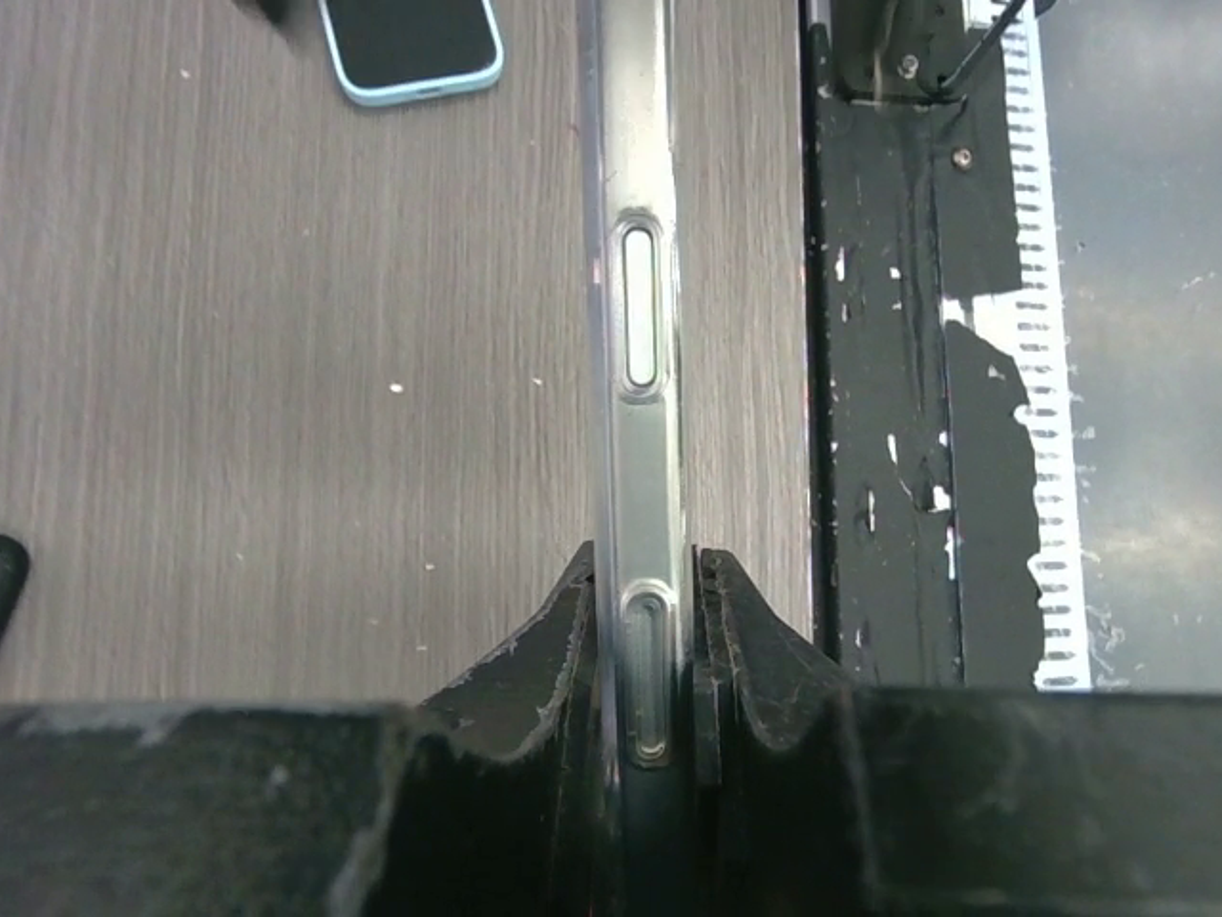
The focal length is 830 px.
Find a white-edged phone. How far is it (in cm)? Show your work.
Location: (415, 48)
Edges: (331, 53), (503, 53)
Span in pixels = 503 - 331 = 172 px
Real span ≈ 7.8 cm
Depth = focal length · real span / span in pixels = 830 · 7.8 / 172 = 37.6 cm
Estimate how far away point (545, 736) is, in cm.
6.7
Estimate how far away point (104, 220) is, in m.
0.358
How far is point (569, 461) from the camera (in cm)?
37.6
